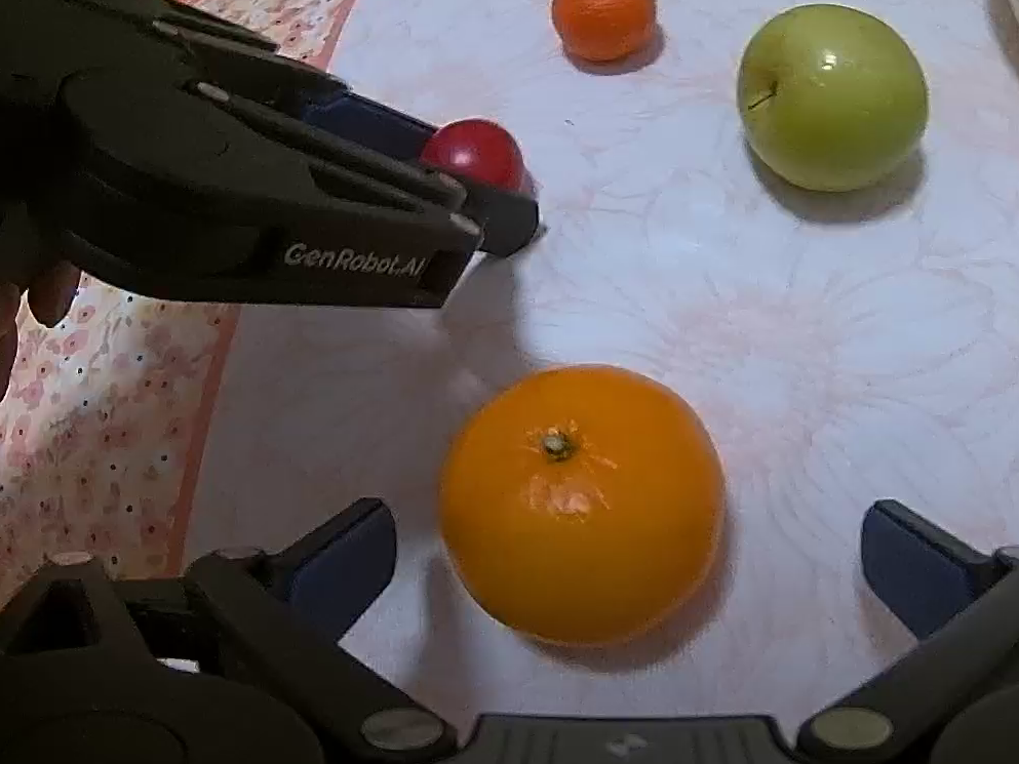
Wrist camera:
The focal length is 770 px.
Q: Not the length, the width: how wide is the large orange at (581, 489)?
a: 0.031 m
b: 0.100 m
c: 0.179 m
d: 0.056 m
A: d
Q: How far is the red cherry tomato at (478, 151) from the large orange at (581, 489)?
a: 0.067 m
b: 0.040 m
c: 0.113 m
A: c
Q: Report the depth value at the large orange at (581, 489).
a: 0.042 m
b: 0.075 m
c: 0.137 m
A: c
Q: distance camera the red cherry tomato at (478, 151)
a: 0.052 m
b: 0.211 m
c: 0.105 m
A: b
